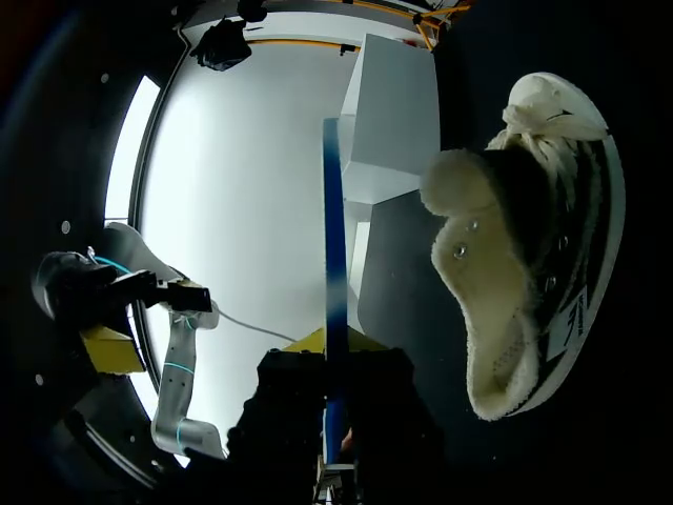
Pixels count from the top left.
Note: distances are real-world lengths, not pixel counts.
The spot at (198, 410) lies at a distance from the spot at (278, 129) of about 271 centimetres.
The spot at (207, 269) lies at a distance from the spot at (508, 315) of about 176 centimetres.
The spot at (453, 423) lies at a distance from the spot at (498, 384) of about 14 centimetres.
